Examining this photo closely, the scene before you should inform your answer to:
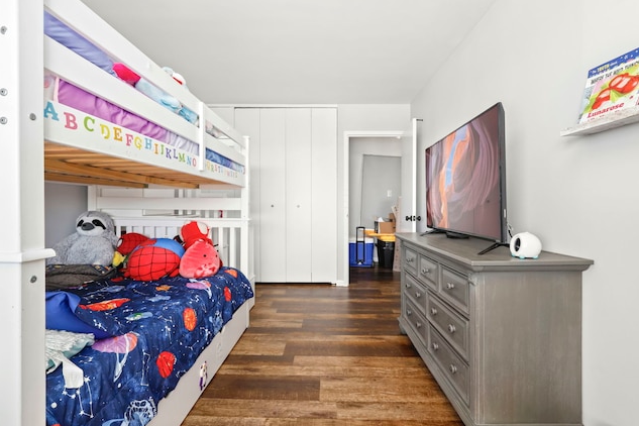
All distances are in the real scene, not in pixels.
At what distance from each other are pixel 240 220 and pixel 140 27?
156cm

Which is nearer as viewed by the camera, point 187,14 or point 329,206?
point 187,14

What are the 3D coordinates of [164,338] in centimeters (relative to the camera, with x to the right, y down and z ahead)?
(-62, 50, 138)

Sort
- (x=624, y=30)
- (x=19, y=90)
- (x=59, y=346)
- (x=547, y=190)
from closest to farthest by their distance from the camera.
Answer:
(x=19, y=90)
(x=59, y=346)
(x=624, y=30)
(x=547, y=190)

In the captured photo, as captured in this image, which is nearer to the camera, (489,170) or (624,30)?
(624,30)

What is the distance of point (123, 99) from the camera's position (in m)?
1.22

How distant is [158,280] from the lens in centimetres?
214

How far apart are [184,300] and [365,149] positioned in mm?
4787

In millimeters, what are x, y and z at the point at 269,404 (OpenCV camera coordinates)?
(-247, 937, 1701)

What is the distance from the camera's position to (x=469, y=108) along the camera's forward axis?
2.50 m

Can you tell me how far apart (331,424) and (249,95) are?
3453mm

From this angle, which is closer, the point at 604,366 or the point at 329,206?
the point at 604,366

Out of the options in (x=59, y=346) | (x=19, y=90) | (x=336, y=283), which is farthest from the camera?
(x=336, y=283)

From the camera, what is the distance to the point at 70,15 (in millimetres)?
955

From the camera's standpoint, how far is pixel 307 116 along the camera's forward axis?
14.2ft

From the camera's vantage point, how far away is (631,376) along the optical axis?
1180 millimetres

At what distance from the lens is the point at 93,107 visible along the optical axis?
110cm

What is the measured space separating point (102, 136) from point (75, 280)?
1.35 meters

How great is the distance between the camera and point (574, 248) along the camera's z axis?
56.5 inches

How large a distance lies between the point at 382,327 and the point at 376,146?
3.86m

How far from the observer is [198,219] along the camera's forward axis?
2.90m

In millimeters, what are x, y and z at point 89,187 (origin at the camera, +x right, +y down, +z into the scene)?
(-1903, -212, 2867)

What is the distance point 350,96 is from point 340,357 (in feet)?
9.53
